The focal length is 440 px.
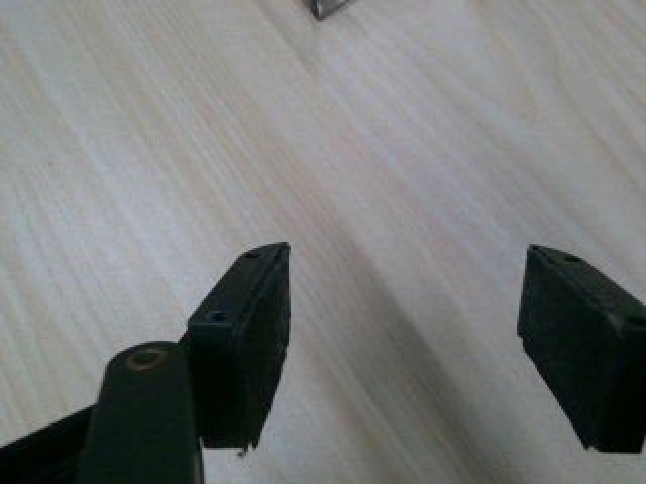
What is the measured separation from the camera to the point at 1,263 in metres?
0.15

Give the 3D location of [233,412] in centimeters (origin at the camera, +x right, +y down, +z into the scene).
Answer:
(-1.4, 2.7, 7.0)

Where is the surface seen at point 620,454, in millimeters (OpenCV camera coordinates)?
(87, 62, 120)

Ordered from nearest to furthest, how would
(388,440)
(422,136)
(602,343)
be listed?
(602,343), (388,440), (422,136)

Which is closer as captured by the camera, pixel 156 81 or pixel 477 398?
pixel 477 398

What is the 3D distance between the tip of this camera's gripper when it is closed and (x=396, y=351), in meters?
0.04

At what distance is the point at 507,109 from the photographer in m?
0.15

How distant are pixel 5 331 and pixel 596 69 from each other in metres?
0.21

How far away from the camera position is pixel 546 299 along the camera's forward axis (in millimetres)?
83

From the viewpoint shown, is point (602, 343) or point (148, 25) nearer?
point (602, 343)

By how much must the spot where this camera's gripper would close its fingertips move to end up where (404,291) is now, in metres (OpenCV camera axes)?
(0.007, 0.009, 0.025)

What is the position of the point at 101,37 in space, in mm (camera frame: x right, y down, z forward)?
(-81, -75, 168)

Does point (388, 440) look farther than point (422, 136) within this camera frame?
No

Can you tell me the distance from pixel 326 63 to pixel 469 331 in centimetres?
10.5

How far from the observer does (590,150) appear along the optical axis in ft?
0.46

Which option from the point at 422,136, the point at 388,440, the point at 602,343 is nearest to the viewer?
the point at 602,343

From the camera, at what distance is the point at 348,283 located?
0.455ft

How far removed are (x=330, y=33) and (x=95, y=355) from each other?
134 millimetres

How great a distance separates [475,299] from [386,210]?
4.0 cm

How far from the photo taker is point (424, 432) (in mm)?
127

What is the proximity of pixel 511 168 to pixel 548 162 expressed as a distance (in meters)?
0.01

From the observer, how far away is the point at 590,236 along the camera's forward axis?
13.4cm

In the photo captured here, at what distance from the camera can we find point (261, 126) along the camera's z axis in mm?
154

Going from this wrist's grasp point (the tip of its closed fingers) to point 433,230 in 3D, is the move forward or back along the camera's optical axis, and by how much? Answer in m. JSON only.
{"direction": "forward", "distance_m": 0.029}

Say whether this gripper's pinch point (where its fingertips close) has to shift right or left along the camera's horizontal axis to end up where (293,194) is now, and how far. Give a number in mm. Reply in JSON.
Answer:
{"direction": "left", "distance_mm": 28}

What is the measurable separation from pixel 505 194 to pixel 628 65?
6.8 centimetres

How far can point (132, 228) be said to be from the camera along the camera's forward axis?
0.490 feet
